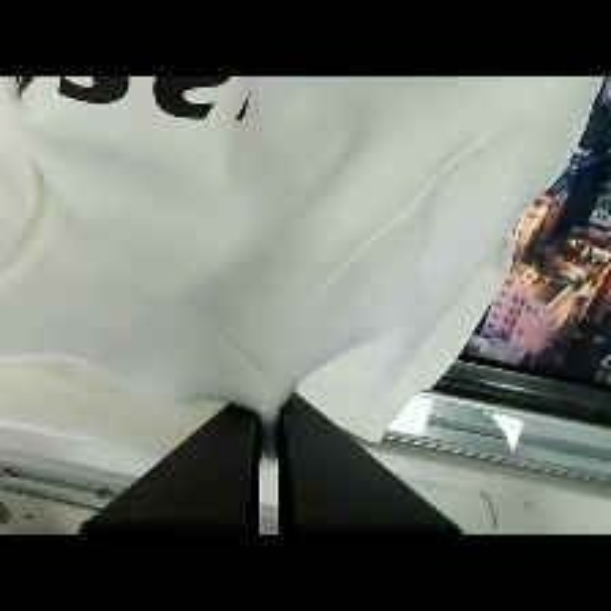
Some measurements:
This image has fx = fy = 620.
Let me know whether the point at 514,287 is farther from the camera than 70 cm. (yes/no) No.
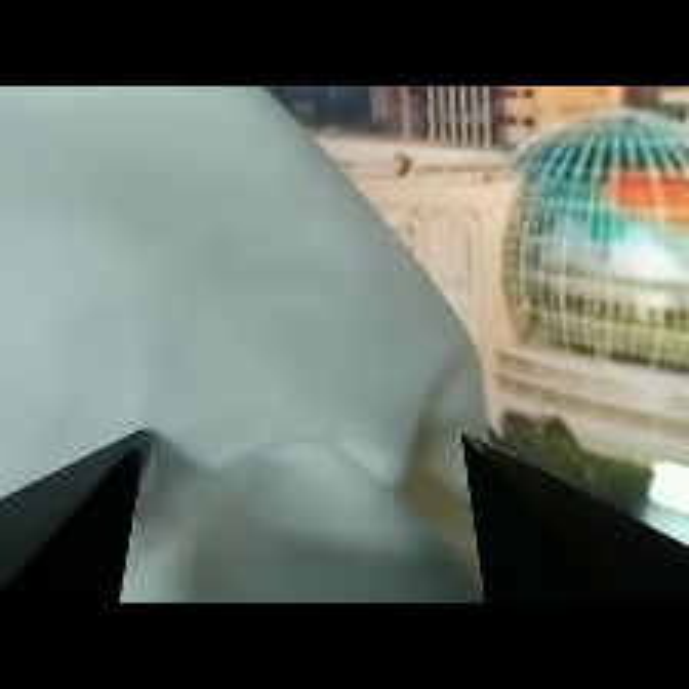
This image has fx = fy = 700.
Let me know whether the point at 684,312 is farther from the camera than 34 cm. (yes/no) No.
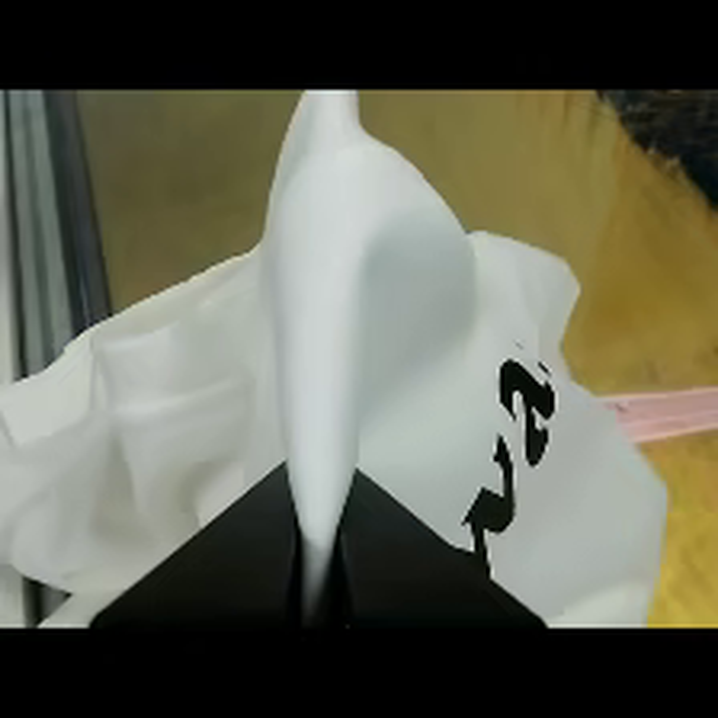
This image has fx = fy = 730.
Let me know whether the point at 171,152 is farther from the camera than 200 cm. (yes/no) No.
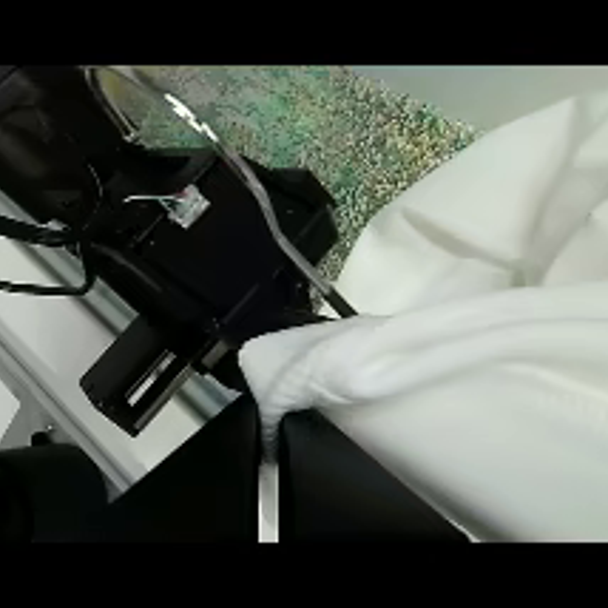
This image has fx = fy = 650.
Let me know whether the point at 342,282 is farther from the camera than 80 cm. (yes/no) No.
